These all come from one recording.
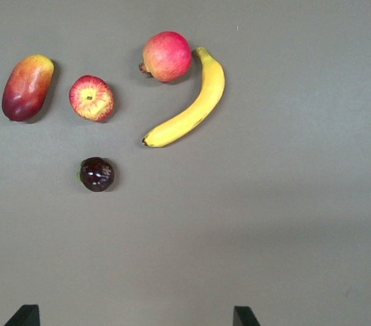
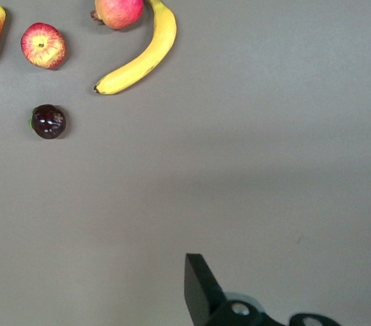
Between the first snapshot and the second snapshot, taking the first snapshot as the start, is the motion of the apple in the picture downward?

no

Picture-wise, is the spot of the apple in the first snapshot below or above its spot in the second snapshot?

below

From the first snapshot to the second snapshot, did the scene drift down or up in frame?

up

